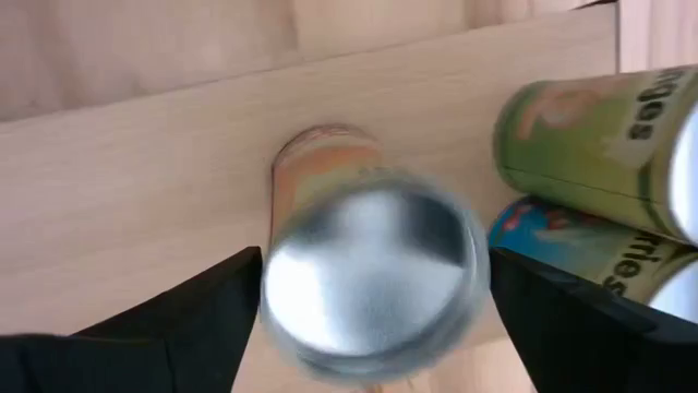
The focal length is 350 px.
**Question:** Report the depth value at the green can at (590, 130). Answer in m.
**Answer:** 0.142 m

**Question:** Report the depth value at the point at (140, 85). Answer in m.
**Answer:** 0.206 m

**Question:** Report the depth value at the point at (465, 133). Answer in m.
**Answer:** 0.202 m

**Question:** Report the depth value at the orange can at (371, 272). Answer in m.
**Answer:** 0.099 m

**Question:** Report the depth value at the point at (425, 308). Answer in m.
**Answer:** 0.103 m

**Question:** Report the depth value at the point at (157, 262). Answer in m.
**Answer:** 0.186 m

